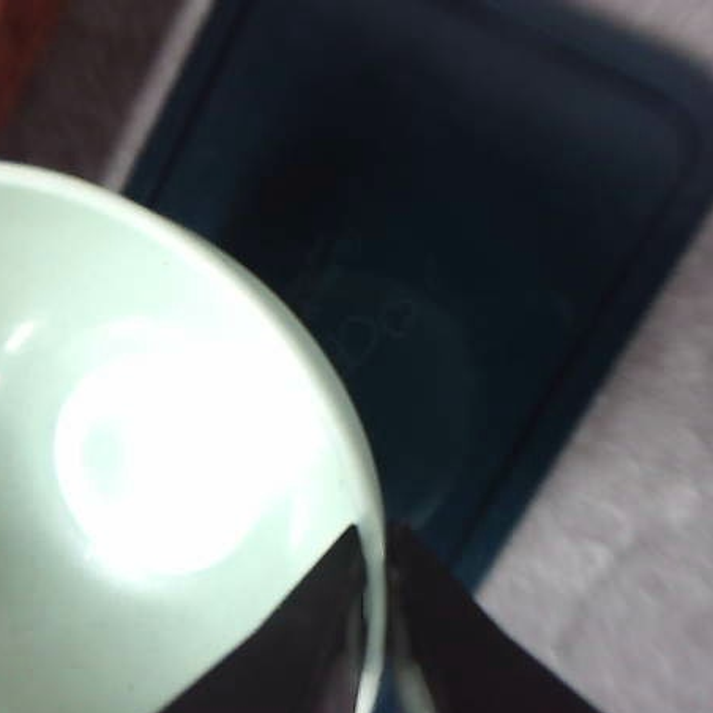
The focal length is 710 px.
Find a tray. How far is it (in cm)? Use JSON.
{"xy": [488, 254], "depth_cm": 21.1}
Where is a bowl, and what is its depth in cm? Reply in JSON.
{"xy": [63, 475], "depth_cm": 16.9}
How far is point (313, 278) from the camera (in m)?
0.220
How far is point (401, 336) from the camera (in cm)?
21.7
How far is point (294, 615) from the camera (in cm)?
9.1
